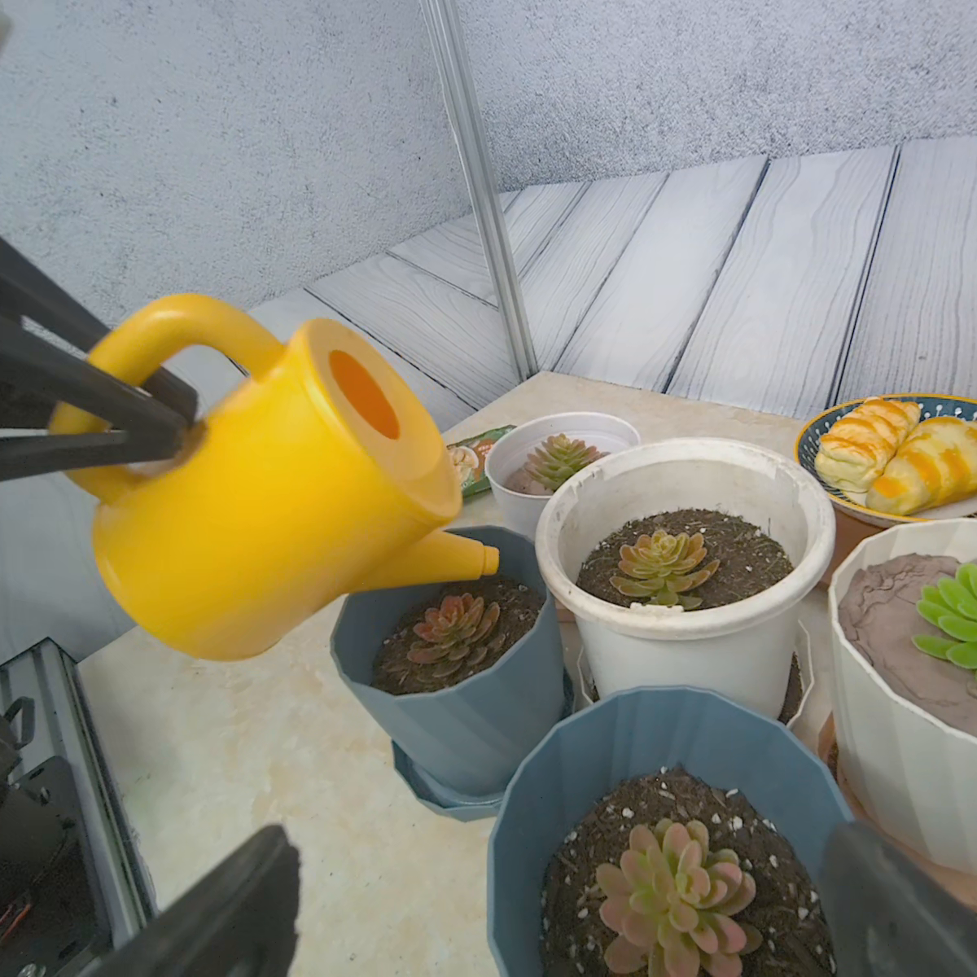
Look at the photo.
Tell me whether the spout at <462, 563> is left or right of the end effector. Left.
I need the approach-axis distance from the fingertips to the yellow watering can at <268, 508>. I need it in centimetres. 11.6 cm.
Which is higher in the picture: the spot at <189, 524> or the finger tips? The spot at <189, 524>.
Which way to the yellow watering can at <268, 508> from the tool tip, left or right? Left.
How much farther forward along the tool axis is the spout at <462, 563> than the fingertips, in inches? 7.5 in.
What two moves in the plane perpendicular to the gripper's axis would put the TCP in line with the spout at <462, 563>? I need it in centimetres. Left 5.7 cm, down 6.2 cm.
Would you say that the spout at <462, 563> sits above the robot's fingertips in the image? Yes.
